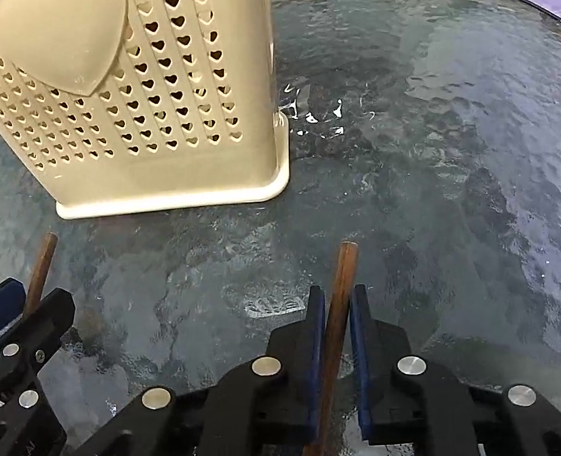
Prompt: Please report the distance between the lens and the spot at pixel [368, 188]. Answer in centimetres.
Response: I'd estimate 16.2 cm.

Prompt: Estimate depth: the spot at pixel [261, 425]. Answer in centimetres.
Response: Estimated at 6.7 cm.

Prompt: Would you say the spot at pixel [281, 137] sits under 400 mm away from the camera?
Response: yes

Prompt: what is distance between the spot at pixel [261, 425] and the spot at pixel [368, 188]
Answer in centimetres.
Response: I get 12.1 cm.

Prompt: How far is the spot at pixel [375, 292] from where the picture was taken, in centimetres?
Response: 13.4 cm, roughly.

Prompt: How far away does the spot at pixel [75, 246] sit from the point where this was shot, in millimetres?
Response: Approximately 166 mm.

